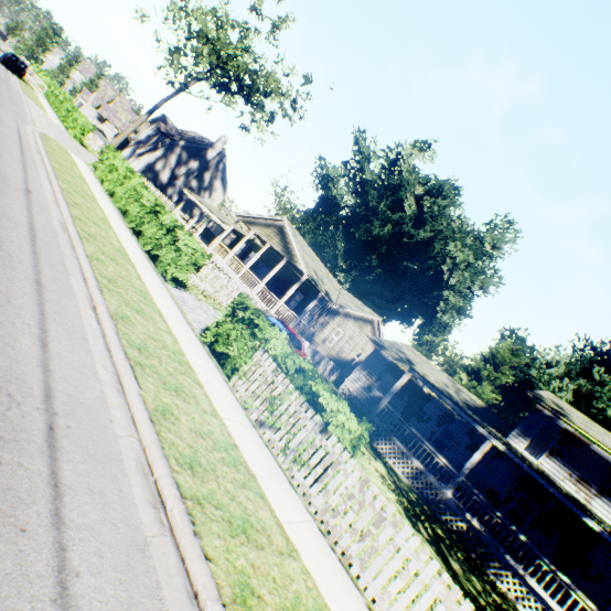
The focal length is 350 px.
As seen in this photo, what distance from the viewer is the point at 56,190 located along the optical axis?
37.4 feet

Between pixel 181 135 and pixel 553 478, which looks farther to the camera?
pixel 181 135

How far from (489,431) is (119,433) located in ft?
55.2

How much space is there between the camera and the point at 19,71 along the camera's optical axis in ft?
114

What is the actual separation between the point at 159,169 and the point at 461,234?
4191 cm

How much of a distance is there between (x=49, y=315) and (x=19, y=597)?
3996 mm

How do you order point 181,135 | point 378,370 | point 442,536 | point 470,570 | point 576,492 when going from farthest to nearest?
point 181,135 → point 378,370 → point 576,492 → point 442,536 → point 470,570

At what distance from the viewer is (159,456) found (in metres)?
4.61

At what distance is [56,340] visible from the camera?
5.14m

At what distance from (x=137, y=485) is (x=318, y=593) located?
2.81m

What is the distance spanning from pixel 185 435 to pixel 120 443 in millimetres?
1155

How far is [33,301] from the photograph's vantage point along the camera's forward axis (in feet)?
18.0

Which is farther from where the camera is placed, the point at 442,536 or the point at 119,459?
the point at 442,536

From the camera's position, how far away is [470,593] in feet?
34.4

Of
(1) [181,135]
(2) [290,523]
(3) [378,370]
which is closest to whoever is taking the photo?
(2) [290,523]

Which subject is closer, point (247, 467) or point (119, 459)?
point (119, 459)

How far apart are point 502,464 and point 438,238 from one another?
126 ft

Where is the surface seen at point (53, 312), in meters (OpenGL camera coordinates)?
(-3.93, -0.10, -5.65)

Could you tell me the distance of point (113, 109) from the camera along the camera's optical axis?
62.0 meters

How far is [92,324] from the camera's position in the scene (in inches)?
248

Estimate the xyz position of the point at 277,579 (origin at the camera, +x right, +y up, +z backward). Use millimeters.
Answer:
(-333, -3309, -4435)

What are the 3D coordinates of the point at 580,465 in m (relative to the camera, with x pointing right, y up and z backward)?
(14.41, -8.35, -18.41)

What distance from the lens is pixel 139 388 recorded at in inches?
218
